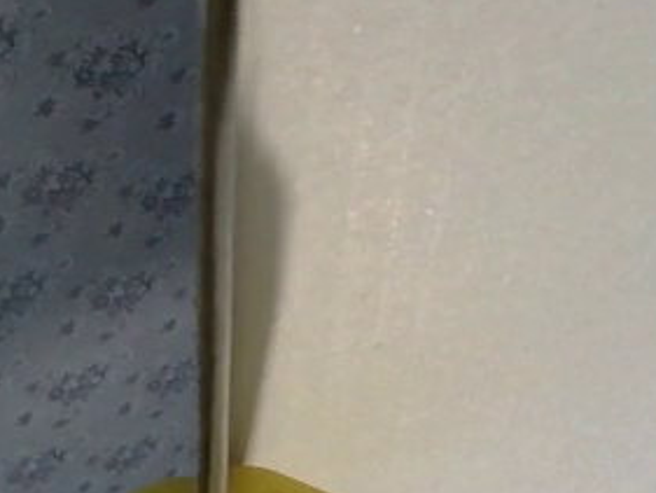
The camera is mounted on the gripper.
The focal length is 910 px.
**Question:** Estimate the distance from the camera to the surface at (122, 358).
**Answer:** 69.8 centimetres

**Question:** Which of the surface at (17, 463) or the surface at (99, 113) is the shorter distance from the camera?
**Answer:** The surface at (99, 113)

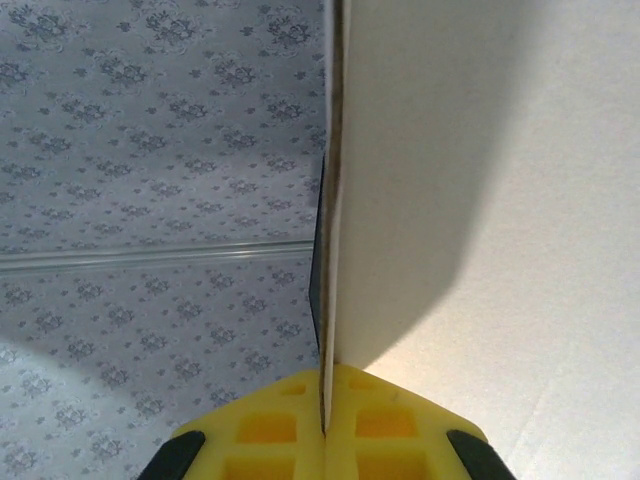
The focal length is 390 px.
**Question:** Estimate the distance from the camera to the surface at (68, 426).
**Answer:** 66.3 centimetres

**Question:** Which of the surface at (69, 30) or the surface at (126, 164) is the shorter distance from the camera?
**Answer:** The surface at (69, 30)

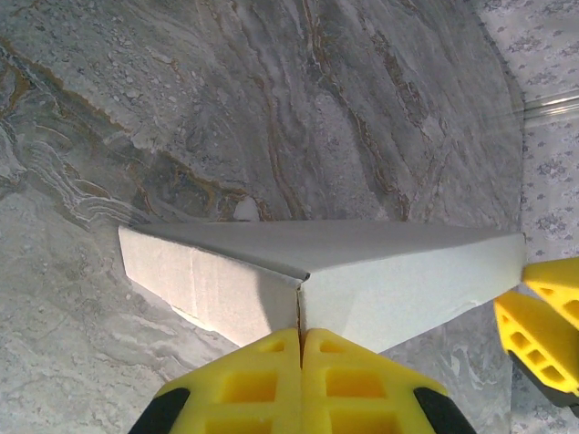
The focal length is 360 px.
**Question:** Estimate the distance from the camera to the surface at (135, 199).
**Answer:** 19.0 centimetres

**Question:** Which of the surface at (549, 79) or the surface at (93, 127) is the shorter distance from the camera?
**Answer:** The surface at (93, 127)

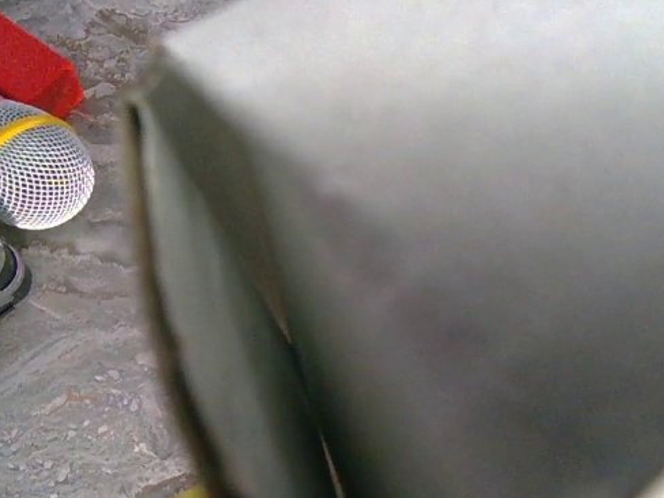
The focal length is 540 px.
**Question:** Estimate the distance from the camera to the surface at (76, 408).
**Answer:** 24.2 centimetres

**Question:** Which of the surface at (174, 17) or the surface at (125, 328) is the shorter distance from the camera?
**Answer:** The surface at (125, 328)

